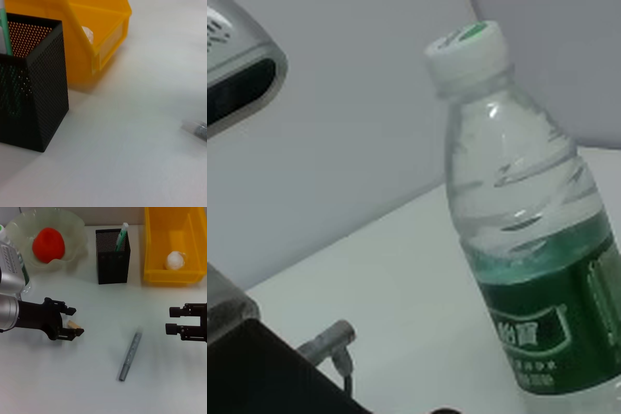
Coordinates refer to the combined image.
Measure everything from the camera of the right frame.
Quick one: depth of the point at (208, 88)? Estimated at 38.2 centimeters.
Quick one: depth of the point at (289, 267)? Estimated at 94.6 centimeters.
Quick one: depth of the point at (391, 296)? Estimated at 80.2 centimeters.
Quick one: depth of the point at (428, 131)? Estimated at 97.8 centimeters.
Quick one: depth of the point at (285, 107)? Estimated at 92.5 centimeters.
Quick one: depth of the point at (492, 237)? Estimated at 50.4 centimeters.
